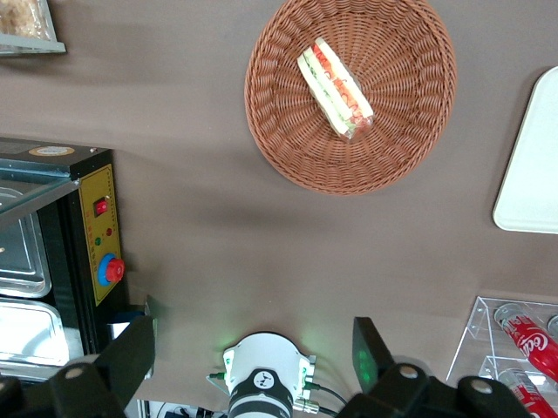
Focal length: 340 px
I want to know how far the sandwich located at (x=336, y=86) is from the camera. Somewhere near 439 mm.
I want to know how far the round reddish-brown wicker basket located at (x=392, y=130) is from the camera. Somewhere near 532 mm.
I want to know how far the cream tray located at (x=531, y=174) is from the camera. Somewhere near 557 mm.
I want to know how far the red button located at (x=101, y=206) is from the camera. Somewhere near 569 mm.
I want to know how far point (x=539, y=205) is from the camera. Somewhere near 576 mm.
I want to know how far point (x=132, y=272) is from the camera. Somewhere near 686 mm.
